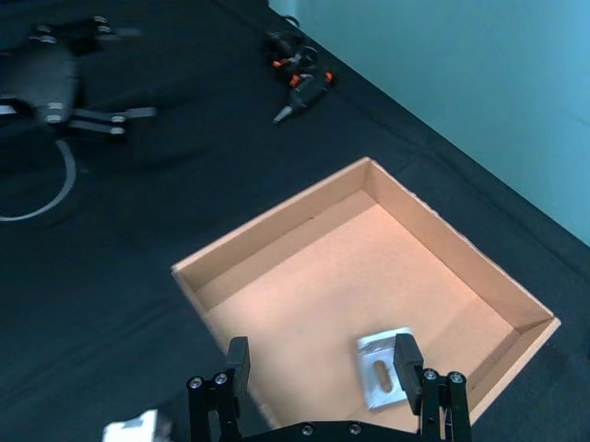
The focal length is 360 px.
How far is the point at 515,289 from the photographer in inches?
10.78

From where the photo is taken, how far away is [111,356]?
0.265m

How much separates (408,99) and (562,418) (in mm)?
682

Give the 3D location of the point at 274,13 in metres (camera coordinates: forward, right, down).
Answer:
(0.574, -0.032, -0.332)

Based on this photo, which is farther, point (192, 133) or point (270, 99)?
point (270, 99)

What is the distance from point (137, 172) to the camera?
370mm

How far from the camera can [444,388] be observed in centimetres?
13.1

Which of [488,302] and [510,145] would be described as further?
[510,145]

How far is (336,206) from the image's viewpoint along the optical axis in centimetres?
35.5

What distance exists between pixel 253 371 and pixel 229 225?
0.134 m

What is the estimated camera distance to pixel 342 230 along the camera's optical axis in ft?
1.110

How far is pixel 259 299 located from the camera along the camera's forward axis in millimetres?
294

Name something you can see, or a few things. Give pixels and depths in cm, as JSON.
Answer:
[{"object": "angle iron", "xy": [380, 374], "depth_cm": 26.1}]

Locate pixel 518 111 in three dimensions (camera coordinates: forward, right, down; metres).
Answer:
(0.608, 0.379, -0.186)

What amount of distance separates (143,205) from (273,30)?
275mm

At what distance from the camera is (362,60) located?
33.82 inches

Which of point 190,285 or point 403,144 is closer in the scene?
point 190,285

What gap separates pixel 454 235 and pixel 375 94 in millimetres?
244
